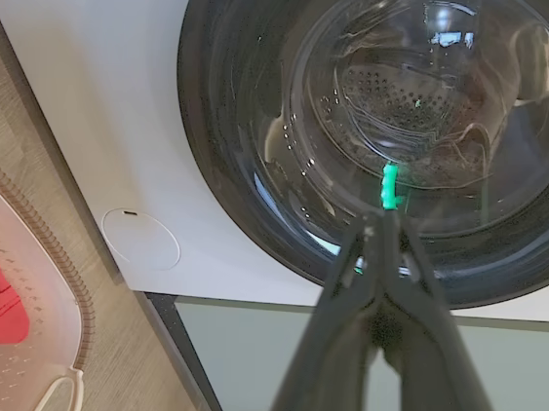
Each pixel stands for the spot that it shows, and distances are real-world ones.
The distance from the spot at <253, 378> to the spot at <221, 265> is 0.311 m.
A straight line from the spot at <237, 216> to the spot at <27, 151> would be 0.276 m long.
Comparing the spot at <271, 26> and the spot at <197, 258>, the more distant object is the spot at <197, 258>.
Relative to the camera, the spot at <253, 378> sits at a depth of 0.909 m.
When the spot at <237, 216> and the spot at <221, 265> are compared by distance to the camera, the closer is the spot at <237, 216>.
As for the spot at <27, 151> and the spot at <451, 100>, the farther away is the spot at <27, 151>.
